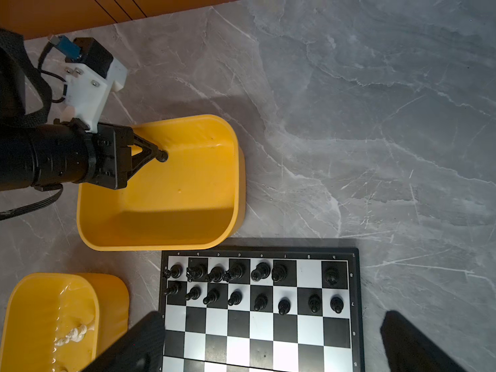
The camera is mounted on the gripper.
depth from camera for the black pawn at column 336, row 301
A rough figure will do. Answer in a sentence.
The z-distance from the camera to the black pawn at column 336, row 301 is 11 in.
Along the gripper's pointing direction, how far is the fingertip plane from the board at column 238, row 352? A rough figure will do. Answer in a sentence.
The forward offset of the board at column 238, row 352 from the gripper's fingertips along the tool axis is 5 in.
What's the left-right separation from the fingertips to the black pawn at column 336, row 301? A rough figure will do. Answer in a sentence.
The horizontal offset in the image from the tool tip to the black pawn at column 336, row 301 is 3 in to the right.
Compute the x-y correction (end-effector frame, no approach) needed to point the gripper at the board at column 238, row 352. A rough figure will do. Answer in a sentence.
The alignment correction needed for the board at column 238, row 352 in the gripper's frame is 2 in to the left and 9 in down.
